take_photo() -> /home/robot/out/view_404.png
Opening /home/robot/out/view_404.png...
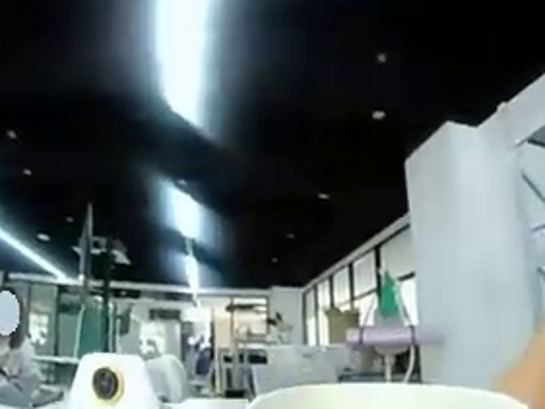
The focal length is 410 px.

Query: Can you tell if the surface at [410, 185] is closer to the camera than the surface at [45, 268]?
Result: Yep.
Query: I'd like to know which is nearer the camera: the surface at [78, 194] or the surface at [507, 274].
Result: The surface at [507, 274].
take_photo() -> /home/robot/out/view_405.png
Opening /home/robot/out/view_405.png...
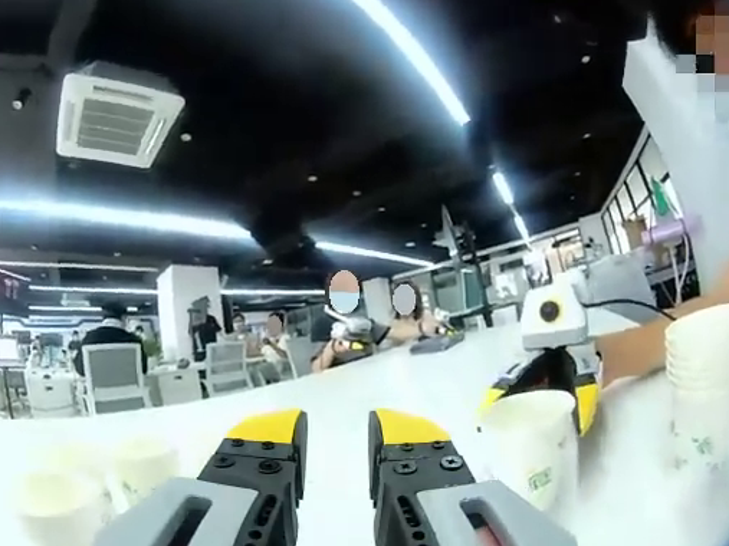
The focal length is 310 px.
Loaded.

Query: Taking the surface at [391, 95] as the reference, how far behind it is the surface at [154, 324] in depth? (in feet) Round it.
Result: 9 feet.
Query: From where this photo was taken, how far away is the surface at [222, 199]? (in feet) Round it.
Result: 11 feet.
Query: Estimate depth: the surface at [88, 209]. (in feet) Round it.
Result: 8 feet.
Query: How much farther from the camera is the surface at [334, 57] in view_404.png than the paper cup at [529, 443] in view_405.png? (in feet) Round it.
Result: 8 feet.
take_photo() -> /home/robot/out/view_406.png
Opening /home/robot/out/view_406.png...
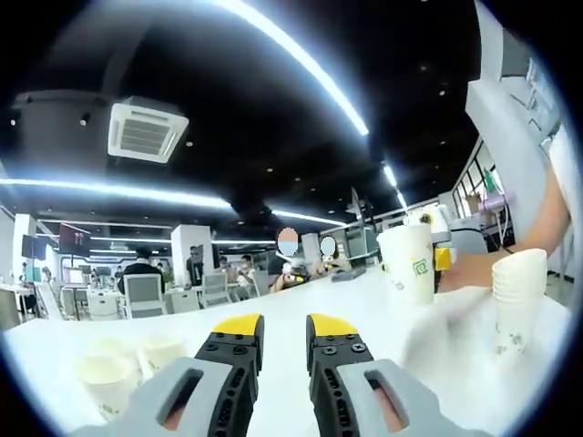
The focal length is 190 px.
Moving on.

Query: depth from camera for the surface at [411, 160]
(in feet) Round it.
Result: 12 feet.
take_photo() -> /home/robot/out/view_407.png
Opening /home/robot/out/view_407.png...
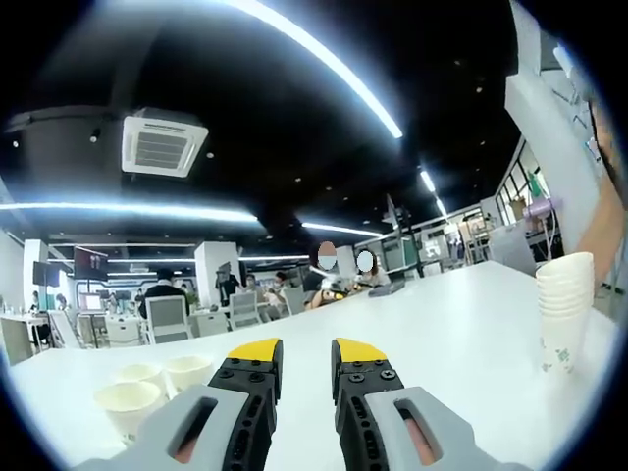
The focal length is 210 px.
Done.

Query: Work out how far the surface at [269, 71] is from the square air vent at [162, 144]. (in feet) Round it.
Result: 5 feet.
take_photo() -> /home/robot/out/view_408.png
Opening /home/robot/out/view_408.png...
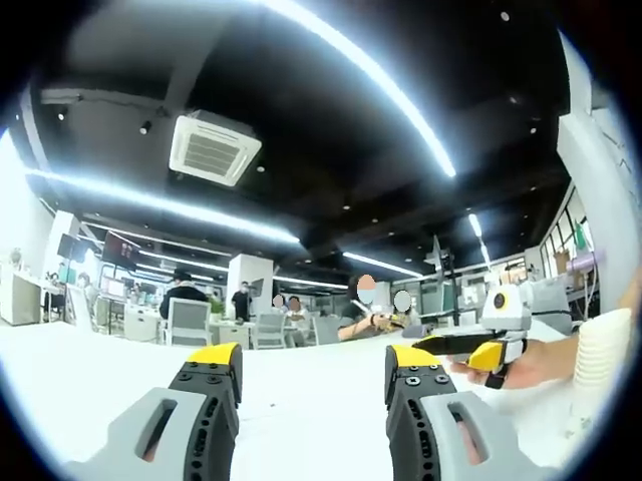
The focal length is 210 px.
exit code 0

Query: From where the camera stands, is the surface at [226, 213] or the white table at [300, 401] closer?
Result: The white table at [300, 401].
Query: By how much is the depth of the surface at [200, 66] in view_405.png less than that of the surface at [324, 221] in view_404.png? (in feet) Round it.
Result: 11 feet.
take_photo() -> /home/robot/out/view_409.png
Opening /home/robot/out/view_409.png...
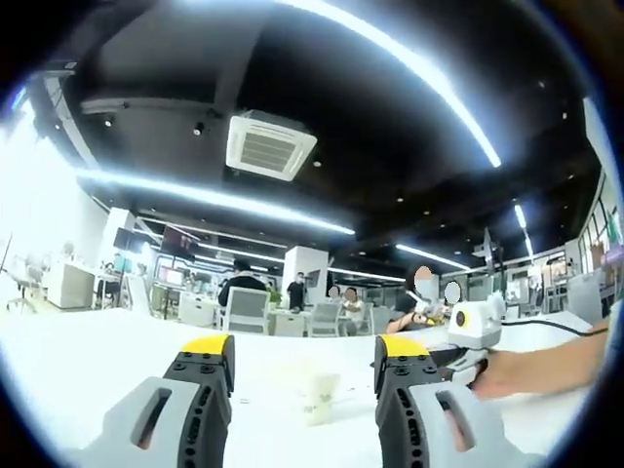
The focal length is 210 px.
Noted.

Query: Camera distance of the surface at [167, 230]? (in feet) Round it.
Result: 8 feet.
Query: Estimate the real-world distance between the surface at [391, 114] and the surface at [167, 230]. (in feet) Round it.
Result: 10 feet.
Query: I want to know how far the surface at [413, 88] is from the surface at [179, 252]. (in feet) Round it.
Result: 12 feet.
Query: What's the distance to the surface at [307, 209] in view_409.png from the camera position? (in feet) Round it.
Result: 13 feet.
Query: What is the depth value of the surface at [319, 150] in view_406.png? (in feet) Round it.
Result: 10 feet.
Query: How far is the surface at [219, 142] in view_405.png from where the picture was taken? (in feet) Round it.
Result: 8 feet.
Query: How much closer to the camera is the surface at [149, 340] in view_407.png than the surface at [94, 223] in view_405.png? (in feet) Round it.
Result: 4 feet.
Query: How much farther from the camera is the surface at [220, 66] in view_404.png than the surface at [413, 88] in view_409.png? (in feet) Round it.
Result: 4 feet.
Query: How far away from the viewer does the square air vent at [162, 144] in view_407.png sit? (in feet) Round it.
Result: 5 feet.
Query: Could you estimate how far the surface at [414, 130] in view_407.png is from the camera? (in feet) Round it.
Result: 8 feet.
